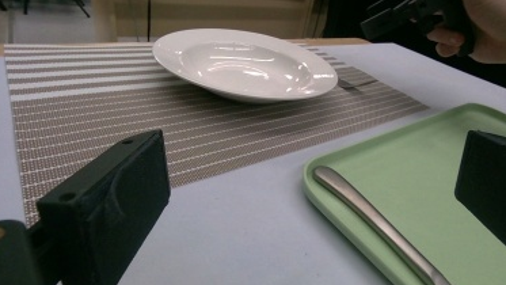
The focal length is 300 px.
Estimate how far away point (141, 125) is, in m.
0.26
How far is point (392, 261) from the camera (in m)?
0.18
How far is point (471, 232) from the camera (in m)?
0.22
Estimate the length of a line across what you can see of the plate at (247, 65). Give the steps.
Actual size ≈ 20.2 cm
Edge pixels: (154, 53), (336, 79)
Size in pixels = √((336 - 154)² + (79 - 53)²) = 184 px
